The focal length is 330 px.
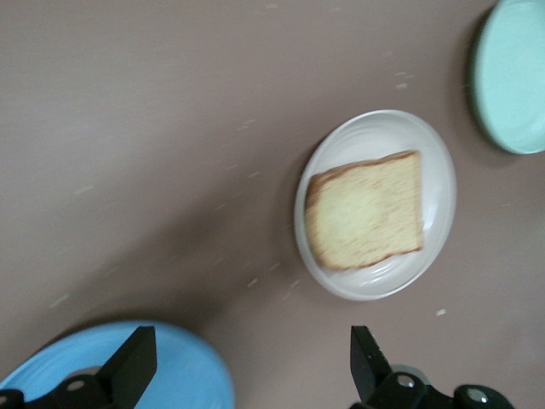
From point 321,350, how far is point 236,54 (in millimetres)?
325

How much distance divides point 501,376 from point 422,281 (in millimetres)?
254

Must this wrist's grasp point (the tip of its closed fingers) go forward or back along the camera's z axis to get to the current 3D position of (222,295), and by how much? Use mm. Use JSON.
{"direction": "forward", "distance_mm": 159}

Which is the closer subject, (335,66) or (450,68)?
(335,66)

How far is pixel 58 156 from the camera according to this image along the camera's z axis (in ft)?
0.845

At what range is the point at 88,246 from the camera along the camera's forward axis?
27.4 cm

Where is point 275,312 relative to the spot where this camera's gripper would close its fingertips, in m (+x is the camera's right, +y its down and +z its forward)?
(0.011, 0.048, 0.184)

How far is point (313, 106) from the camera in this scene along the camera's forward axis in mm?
330

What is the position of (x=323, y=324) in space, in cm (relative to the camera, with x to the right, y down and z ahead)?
(5.4, 13.1, 37.3)

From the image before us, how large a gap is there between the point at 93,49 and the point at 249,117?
13.6 centimetres

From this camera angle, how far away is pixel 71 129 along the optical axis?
10.17 inches

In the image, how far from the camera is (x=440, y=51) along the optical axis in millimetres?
376

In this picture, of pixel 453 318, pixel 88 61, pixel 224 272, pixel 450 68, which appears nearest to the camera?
pixel 88 61

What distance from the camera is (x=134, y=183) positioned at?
0.281 m

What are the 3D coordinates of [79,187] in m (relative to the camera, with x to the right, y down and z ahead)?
(-0.159, -0.017, 0.266)

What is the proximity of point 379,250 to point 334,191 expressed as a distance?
8.9 cm

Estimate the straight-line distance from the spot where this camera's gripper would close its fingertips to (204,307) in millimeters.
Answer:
168

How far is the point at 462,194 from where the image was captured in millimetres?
423

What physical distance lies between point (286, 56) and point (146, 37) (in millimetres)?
125

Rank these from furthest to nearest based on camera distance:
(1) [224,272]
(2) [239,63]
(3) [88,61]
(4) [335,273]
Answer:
1. (4) [335,273]
2. (1) [224,272]
3. (2) [239,63]
4. (3) [88,61]

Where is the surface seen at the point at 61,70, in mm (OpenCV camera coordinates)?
(-163, -106, 250)

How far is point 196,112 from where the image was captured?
11.44 inches

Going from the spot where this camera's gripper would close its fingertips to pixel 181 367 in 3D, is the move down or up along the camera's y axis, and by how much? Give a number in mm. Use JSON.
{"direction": "down", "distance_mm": 89}

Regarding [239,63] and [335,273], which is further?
[335,273]

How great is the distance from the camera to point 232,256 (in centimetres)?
32.2

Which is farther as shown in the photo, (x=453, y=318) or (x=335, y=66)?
(x=453, y=318)

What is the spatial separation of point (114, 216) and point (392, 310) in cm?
33.4
